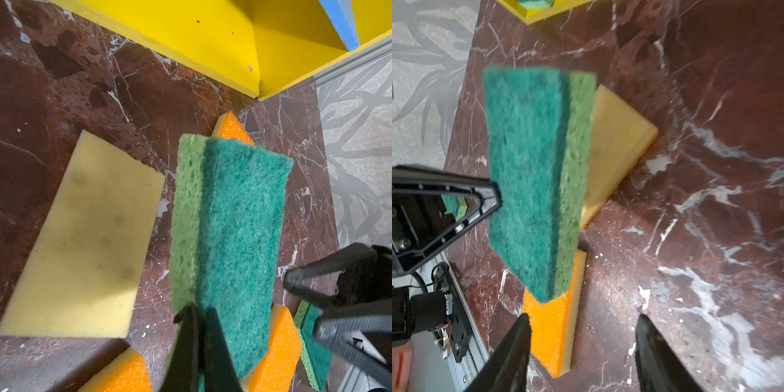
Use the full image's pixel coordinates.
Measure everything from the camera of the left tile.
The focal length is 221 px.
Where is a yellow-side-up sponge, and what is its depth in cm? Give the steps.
Pixel: (86, 244)
Edges: (40, 232), (141, 275)
Span in pixels = sqrt((141 - 40)^2 + (275 - 232)^2) = 110 px
Physical span: about 7.1 cm
Depth = focal length * physical span / span in pixels = 221 * 7.1 / 110 = 14.3 cm
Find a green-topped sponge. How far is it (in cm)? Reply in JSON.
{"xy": [228, 238], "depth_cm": 9.8}
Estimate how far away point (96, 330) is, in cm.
13.9
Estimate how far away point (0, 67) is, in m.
0.139
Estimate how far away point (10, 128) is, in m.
0.138
